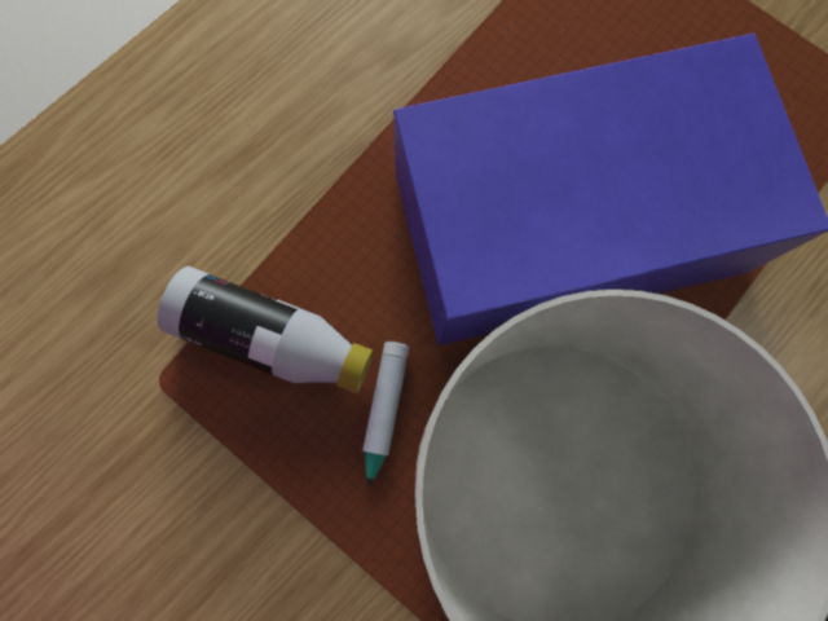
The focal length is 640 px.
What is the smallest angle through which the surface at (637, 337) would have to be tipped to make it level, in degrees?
about 89°
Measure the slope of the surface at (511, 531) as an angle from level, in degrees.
about 0°
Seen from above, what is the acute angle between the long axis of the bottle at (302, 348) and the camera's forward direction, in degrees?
about 72°
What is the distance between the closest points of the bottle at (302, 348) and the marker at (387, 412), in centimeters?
about 0.7 cm
